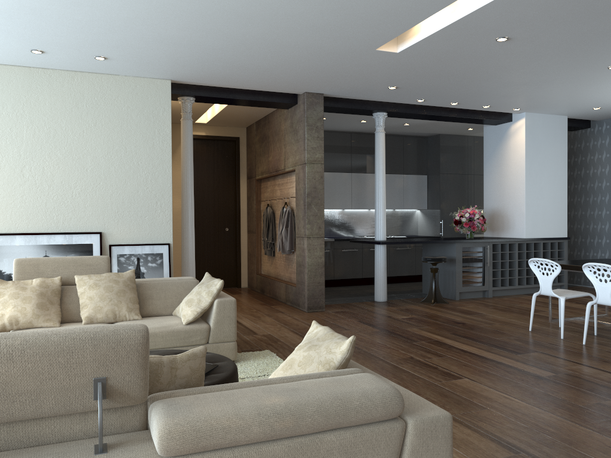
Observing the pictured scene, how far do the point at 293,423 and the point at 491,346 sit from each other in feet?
13.5

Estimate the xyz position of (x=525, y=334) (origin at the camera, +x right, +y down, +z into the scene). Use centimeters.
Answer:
(238, 115, 574)

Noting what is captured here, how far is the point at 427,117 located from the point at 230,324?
537 cm

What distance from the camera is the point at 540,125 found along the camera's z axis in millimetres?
8755

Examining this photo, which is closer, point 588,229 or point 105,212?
point 105,212

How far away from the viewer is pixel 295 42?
516 centimetres

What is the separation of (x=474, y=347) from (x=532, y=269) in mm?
1331

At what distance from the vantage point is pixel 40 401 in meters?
1.53

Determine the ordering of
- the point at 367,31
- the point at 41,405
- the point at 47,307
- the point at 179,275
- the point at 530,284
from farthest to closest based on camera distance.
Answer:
the point at 179,275 → the point at 530,284 → the point at 367,31 → the point at 47,307 → the point at 41,405

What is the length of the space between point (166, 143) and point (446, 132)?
20.1 feet

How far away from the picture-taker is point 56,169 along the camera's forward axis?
19.8 feet

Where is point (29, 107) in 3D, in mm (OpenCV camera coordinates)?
(-3087, -1358, 5919)

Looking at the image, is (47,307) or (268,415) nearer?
(268,415)

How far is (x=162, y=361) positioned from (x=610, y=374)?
3.89m

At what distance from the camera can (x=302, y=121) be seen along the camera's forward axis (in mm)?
7263

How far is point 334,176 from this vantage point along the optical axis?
10301mm

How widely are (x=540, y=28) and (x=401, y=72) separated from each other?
5.69 ft

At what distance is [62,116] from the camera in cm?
605

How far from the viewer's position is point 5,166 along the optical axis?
584cm

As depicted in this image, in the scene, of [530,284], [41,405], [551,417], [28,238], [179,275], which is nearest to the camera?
[41,405]

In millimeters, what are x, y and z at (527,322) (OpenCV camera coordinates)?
(2692, 1134, 6426)

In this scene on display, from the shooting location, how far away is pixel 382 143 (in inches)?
319

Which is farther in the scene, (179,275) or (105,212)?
(179,275)
